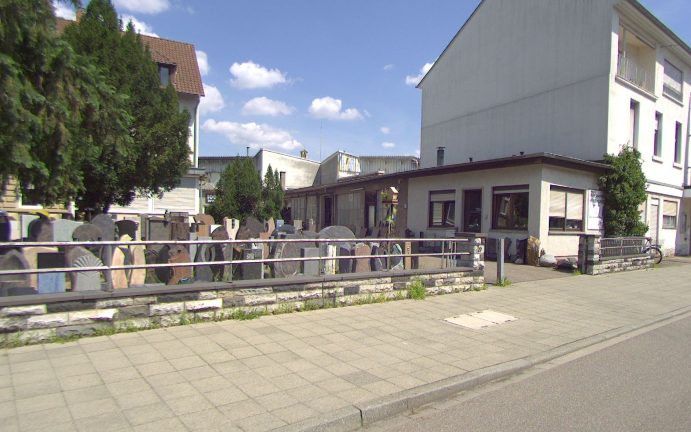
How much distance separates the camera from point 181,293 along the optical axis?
569 centimetres

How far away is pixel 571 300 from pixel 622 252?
7252 millimetres

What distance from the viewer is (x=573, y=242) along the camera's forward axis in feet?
52.8

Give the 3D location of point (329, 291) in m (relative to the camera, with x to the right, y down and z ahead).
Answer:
(-0.25, 1.12, 7.07)

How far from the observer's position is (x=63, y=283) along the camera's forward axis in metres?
6.27

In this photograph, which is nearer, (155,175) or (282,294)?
(282,294)

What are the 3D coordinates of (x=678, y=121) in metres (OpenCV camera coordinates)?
(16.70, -4.57, 22.76)

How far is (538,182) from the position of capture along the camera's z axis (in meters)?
15.0

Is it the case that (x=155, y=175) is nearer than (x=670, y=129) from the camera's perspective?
Yes

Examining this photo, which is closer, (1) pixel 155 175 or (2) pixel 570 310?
(2) pixel 570 310

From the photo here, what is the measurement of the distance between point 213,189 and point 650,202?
19.4m

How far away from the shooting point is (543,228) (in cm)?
1486

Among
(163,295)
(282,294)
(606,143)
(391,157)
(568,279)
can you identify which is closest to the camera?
(163,295)

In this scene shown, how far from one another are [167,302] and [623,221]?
58.6 feet

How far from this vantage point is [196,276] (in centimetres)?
709

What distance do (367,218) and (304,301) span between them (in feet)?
59.1

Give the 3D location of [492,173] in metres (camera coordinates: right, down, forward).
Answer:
(5.35, -1.49, 16.67)

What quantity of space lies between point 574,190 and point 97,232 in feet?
50.3

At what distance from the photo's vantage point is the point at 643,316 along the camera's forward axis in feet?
25.2

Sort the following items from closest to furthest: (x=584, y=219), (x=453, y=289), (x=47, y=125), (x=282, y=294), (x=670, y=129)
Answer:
(x=282, y=294) < (x=47, y=125) < (x=453, y=289) < (x=584, y=219) < (x=670, y=129)

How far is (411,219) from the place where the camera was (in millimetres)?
20644

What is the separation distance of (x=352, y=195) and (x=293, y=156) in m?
19.1

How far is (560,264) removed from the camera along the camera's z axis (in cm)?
1379
